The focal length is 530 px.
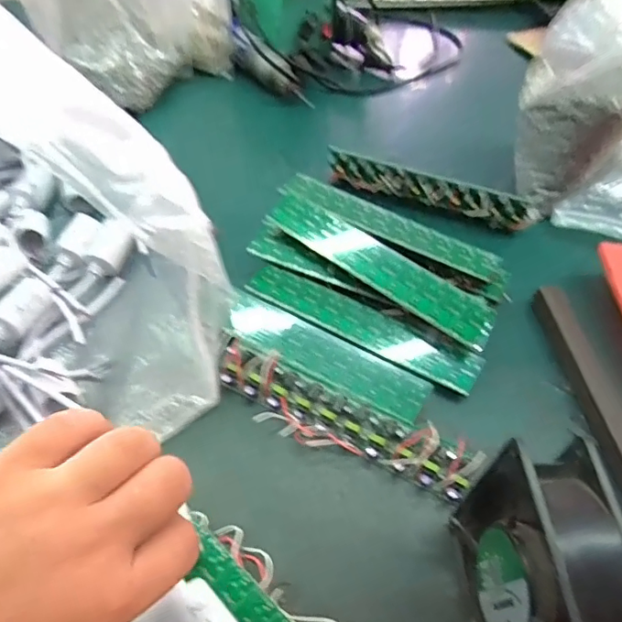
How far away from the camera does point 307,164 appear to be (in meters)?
0.790

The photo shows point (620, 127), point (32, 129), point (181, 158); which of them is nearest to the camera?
point (32, 129)

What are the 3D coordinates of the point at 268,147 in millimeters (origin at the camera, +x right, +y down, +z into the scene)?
(-60, -223, 796)

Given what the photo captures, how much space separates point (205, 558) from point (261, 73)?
0.586 meters

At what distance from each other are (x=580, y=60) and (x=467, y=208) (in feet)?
0.488

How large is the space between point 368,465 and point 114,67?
1.725 feet

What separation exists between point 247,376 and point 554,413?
0.239m

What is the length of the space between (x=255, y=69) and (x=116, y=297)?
37.9 cm

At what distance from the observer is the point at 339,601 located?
304mm

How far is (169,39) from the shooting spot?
2.278ft

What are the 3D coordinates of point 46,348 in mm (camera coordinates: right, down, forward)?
(-207, 32, 412)

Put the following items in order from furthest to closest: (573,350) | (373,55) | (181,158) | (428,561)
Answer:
1. (181,158)
2. (373,55)
3. (573,350)
4. (428,561)

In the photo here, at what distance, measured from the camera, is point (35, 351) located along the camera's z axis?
40.9 cm

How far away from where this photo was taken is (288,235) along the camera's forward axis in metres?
0.479

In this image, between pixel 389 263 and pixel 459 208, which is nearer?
pixel 389 263

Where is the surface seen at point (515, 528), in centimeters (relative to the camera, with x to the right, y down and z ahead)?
(10.5, 11.3, 26.1)

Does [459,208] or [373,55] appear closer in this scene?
[459,208]

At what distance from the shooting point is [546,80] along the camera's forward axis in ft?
1.828

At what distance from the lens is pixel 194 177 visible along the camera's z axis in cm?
83.4

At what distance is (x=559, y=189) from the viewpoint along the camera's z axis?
559 mm

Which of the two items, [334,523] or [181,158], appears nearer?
[334,523]

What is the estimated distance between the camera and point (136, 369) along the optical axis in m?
0.402

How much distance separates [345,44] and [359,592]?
2.205 ft
